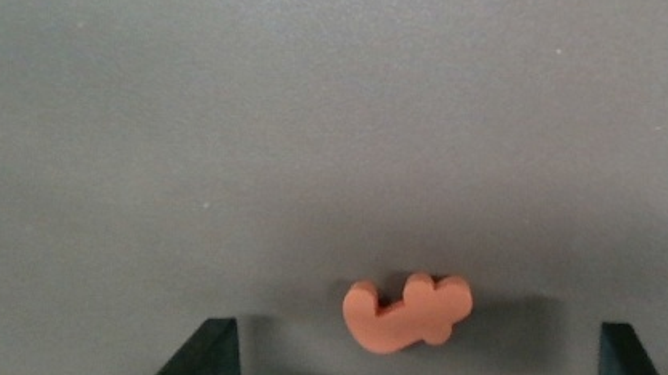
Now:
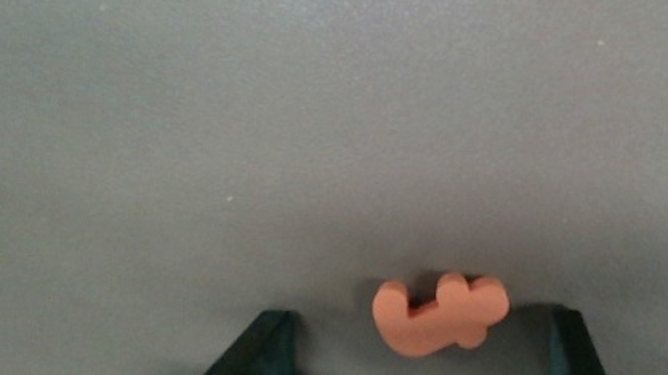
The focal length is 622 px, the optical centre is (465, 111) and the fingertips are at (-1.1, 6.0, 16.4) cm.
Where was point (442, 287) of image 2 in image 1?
[409, 287]
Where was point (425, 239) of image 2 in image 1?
[396, 241]
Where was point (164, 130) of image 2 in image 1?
[142, 141]
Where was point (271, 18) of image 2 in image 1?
[242, 32]
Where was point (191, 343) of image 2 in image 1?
[170, 341]
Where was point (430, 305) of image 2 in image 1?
[397, 304]
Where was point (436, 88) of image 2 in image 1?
[402, 97]
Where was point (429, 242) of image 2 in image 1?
[400, 244]
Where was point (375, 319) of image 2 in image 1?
[345, 318]
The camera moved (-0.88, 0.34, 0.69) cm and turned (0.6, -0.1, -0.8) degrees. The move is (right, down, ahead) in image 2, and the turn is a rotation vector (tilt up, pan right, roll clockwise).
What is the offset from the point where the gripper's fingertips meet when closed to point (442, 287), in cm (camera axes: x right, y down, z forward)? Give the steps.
Same point in image 1: (409, 287)
Lens distortion: small
Corrected for the turn = (409, 287) rotated by (-0.6, 0.1, 0.8) degrees = (407, 293)
Disparity in x = 407 - 442 = -35 px
Pixels from centre = 407 - 465 = -58 px
Depth = (focal length * move right - pixels from centre * move ahead) / disparity = (622 * (-0.88) - (-58) * 0.69) / (-35) = (-547.36 - (-40.02)) / (-35) = -507.34 / (-35) = 14.5 cm
Right of the camera = (x - centre x) * depth / focal length = (442 - 465) * 14.5 / 622 = -0.5 cm
Down from the camera = (y - centre y) * depth / focal length = (287 - 111) * 14.5 / 622 = 4.1 cm
Offset = (right, down, depth) - fingertips = (-0.5, 4.1, 14.5) - (-1.1, 6.0, 16.4) = (0.6, -1.9, -1.9) cm
Would closing now pinch that exact spot? no
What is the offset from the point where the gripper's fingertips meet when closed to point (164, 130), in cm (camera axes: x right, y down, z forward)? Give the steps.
Same point in image 1: (142, 141)
Lens distortion: small
Corrected for the turn = (142, 141) rotated by (-0.6, 0.1, 0.8) degrees = (143, 143)
Disparity in x = 143 - 164 = -21 px
Pixels from centre = 143 - 465 = -322 px
Depth = (focal length * move right - pixels from centre * move ahead) / disparity = (622 * (-0.88) - (-322) * 0.69) / (-21) = (-547.36 - (-222.18)) / (-21) = -325.18 / (-21) = 15.5 cm
Right of the camera = (x - centre x) * depth / focal length = (164 - 465) * 15.5 / 622 = -7.5 cm
Down from the camera = (y - centre y) * depth / focal length = (130 - 111) * 15.5 / 622 = 0.5 cm
Offset = (right, down, depth) - fingertips = (-7.5, 0.5, 15.5) - (-1.1, 6.0, 16.4) = (-6.4, -5.5, -0.9) cm
Would closing now pinch that exact spot? no
